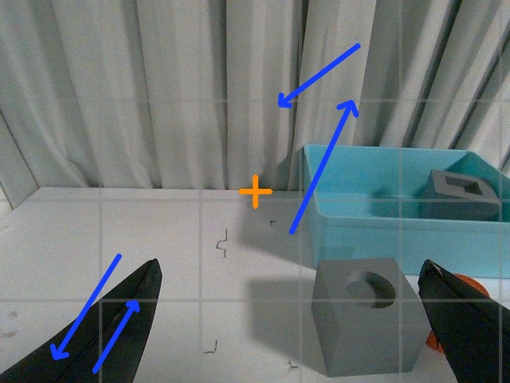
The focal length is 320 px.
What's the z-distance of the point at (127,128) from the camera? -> about 56.5 cm
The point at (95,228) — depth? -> about 54.1 cm
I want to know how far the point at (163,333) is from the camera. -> about 37.4 cm
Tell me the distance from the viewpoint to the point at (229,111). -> about 54.7 cm
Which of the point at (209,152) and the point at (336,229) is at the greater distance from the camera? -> the point at (209,152)
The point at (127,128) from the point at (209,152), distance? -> about 15.1 cm
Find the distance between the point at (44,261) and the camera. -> about 47.4 cm
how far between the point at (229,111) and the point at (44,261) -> about 37.2 cm
